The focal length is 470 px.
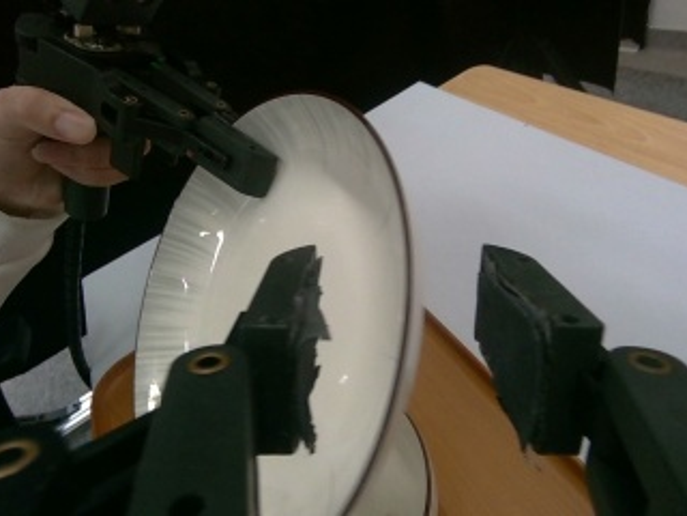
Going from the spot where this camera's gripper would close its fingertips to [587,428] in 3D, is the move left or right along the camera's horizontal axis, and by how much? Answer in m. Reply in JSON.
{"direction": "right", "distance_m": 0.026}

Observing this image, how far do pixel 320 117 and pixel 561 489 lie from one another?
22.3 cm

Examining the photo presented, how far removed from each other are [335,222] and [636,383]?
14.4 cm

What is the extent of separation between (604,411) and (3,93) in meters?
0.277

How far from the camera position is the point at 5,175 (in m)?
0.264

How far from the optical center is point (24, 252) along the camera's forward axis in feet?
0.989

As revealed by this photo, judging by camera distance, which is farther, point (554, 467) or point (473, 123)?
point (473, 123)

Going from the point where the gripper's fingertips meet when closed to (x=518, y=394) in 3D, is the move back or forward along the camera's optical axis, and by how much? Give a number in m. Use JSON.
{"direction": "back", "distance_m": 0.032}

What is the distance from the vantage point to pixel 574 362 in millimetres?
71

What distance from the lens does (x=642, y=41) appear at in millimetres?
1654

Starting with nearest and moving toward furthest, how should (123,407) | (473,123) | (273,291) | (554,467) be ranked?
1. (273,291)
2. (554,467)
3. (123,407)
4. (473,123)

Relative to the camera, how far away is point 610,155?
43.5 cm

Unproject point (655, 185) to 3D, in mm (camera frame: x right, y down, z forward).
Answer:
(251, -58, 363)

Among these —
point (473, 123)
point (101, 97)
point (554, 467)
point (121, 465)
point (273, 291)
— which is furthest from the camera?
point (473, 123)

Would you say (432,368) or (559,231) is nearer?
(432,368)

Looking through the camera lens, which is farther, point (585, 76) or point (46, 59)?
point (585, 76)

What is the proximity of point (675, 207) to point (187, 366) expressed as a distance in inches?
15.43

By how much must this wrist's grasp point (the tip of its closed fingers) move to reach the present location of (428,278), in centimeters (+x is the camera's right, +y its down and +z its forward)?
(5.7, 1.0, 26.8)

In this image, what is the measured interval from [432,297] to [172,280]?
0.195 meters

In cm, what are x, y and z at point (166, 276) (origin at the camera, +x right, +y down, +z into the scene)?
(-9.9, 1.0, 26.4)

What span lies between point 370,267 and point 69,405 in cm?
145.2

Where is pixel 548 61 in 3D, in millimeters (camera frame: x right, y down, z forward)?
(632, -606, 1406)

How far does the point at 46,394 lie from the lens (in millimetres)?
1449

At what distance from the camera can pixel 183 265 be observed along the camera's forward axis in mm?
262

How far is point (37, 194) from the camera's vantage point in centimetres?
28.1

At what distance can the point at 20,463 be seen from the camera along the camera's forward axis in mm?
55

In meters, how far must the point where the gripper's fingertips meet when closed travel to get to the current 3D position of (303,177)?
0.110
